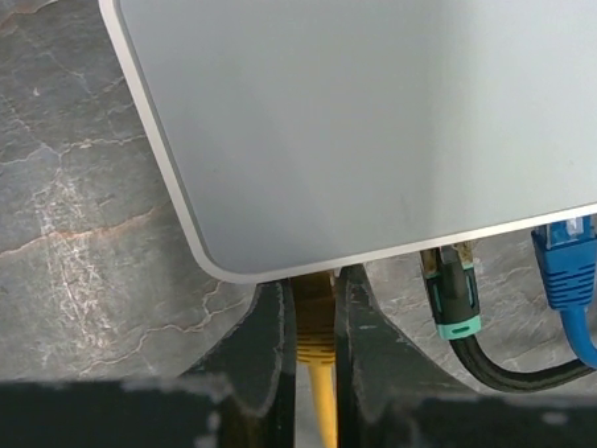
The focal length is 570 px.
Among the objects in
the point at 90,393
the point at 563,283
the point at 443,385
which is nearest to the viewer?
the point at 90,393

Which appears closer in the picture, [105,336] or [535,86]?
[535,86]

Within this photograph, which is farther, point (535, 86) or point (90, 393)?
point (535, 86)

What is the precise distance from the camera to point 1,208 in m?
0.186

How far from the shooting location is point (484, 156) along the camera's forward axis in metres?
0.110

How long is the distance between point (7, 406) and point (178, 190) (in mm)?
80

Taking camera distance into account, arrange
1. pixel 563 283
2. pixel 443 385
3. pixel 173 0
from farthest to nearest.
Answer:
pixel 563 283 > pixel 173 0 > pixel 443 385

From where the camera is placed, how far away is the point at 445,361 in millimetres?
223

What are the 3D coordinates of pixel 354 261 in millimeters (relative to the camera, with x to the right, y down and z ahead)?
(12, 8, 120)

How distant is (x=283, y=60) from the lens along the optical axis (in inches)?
3.95

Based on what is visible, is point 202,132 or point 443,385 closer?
point 443,385

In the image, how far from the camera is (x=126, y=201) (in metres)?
0.193

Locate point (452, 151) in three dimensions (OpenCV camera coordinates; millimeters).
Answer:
(30, -14, 109)

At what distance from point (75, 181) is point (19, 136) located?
0.022 m

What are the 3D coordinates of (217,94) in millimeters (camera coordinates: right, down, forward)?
(-15, -23, 103)

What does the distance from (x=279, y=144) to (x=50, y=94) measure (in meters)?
0.112

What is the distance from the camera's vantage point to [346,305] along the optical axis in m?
0.109

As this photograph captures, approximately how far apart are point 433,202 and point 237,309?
108 millimetres

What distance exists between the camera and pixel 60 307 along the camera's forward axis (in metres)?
0.192

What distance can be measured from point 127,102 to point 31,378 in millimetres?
96

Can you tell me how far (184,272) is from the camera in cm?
19.9

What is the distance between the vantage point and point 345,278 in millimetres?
127

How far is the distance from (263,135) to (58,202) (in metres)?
0.109
